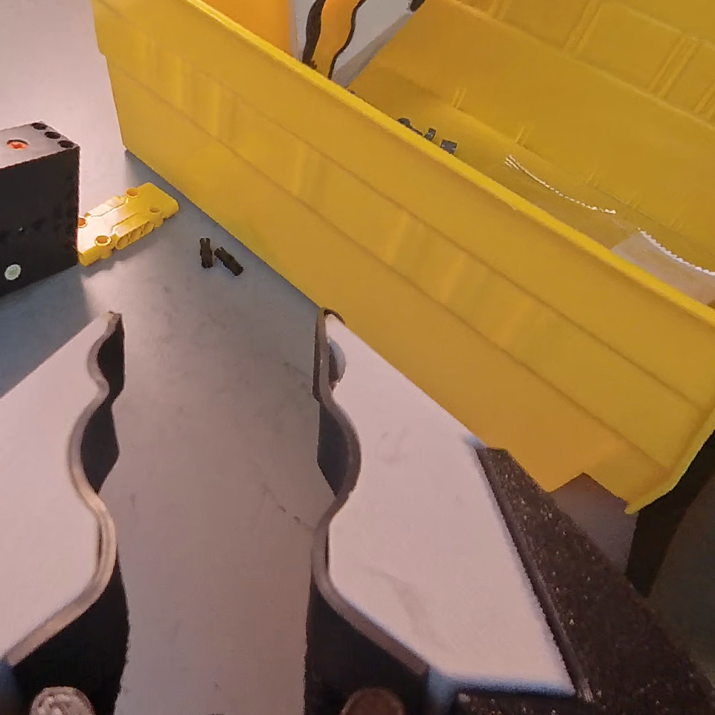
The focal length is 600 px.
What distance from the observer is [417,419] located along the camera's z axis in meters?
0.105

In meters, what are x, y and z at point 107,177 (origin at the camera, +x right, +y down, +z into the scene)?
(-0.131, -0.093, 0.292)

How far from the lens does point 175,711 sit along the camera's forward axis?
0.161m

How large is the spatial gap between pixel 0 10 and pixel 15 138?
24.2 cm

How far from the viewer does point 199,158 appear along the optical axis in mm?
260

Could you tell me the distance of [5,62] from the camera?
33.3 centimetres

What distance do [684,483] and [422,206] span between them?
15.3 centimetres

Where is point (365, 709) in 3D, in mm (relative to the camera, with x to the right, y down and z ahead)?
(0, 35, 60)

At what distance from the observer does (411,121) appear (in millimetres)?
376

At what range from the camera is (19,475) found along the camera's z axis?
0.079m

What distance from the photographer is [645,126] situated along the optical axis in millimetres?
343

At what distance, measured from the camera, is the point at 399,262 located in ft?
0.698

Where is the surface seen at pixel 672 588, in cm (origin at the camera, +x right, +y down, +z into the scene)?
(9.4, 7.4, 21.1)

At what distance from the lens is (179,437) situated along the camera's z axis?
21.5 cm
